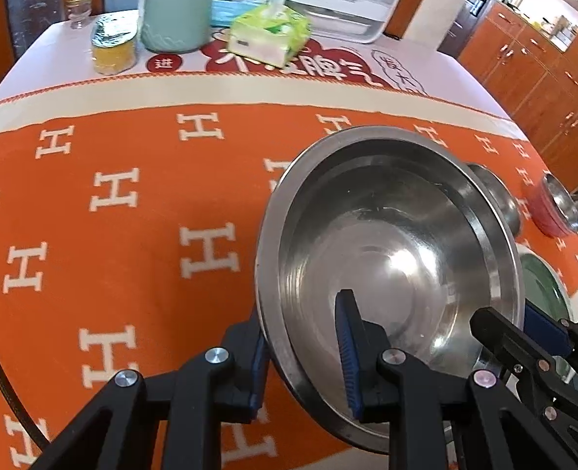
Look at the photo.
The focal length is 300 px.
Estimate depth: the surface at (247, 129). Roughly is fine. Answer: 32 centimetres, roughly.
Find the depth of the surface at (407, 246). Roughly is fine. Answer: It's roughly 17 centimetres from the lens.
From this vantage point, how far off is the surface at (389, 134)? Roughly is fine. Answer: 14 centimetres, roughly.
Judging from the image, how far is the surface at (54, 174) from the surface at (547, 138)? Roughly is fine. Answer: 227 centimetres
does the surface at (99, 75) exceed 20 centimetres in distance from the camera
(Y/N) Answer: Y
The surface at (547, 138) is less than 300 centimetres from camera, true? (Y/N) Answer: Y
